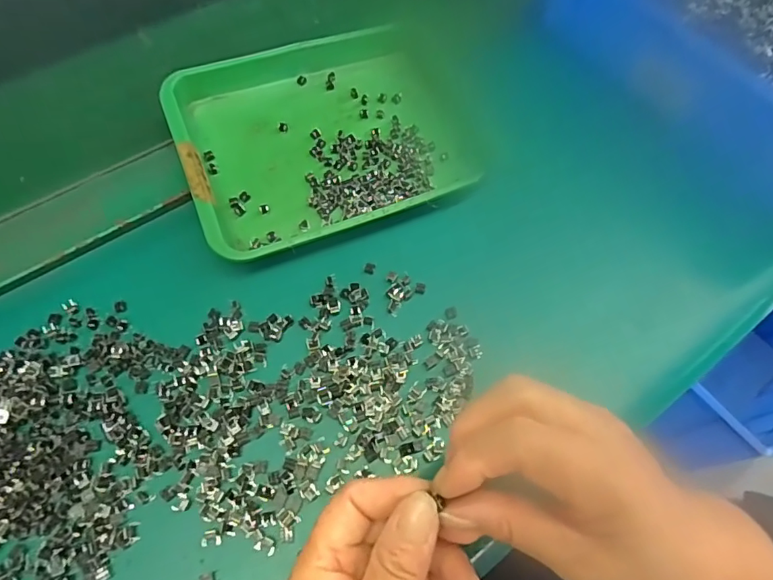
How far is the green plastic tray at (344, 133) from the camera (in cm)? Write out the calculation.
Edges: (186, 181), (446, 97)
True size ≈ 20.4 cm
Size in pixels = √((446 − 186)² + (181 − 97)²) = 273 px
Focal length ≈ 500 px
Distance = focal length × true size / size in pixels = 500 × 20.4 / 273 = 37.4 cm
